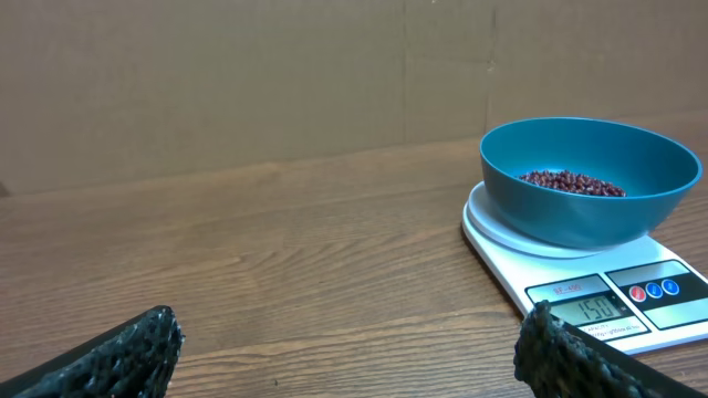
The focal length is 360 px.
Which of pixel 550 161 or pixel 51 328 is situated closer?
pixel 51 328

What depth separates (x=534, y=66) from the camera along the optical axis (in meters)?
0.60

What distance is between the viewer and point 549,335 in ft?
0.28

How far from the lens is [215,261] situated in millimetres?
390

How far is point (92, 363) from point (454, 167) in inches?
19.95

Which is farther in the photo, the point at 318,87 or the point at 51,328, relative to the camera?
the point at 318,87

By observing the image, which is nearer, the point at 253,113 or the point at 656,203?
the point at 656,203

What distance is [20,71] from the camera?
500 mm

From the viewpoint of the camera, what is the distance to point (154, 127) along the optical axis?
56.0 cm

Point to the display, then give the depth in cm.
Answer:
[597,310], 27.1 cm

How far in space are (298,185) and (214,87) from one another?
0.20 meters

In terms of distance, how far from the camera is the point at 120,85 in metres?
0.53

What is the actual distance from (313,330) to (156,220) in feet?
1.00

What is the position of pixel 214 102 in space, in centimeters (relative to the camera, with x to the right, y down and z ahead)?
(-22.0, -15.2, 55.5)

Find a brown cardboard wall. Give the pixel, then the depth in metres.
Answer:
(222,77), 0.540 metres

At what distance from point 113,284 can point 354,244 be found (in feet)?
0.84

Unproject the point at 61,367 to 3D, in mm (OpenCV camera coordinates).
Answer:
(-51, 29, 62)

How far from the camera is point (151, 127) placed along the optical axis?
1.837 feet

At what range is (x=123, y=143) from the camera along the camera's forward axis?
56.5 centimetres
